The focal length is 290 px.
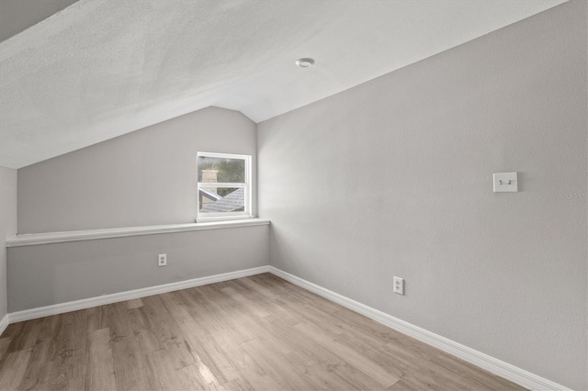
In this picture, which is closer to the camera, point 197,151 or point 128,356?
point 128,356

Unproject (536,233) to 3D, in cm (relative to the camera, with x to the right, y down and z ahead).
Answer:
(138, 22, 167)

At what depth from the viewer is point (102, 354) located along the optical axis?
6.75 ft

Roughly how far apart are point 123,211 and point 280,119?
2123mm

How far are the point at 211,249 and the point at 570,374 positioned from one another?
3.20 metres

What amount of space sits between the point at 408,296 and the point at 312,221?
4.23ft

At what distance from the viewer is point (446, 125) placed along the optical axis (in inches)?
81.0

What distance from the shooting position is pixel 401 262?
238cm

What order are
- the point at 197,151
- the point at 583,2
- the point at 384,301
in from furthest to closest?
the point at 197,151 > the point at 384,301 > the point at 583,2

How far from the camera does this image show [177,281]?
3361 mm

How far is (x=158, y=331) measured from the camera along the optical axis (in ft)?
7.84

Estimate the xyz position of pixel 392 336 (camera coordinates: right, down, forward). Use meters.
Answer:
(0.77, 1.10, 2.29)

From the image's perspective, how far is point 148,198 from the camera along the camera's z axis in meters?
3.43

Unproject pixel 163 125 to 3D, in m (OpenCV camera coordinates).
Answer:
(-1.56, -0.84, 3.51)

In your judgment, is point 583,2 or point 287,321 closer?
point 583,2

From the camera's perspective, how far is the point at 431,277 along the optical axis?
217cm

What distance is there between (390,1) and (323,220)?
2.04 m

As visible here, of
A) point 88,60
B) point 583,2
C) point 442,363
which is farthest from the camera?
point 442,363

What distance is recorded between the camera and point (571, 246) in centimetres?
155

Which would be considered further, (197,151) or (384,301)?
(197,151)

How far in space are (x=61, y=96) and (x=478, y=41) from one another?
7.56 feet

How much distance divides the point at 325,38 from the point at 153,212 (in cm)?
269

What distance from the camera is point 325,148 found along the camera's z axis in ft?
10.0
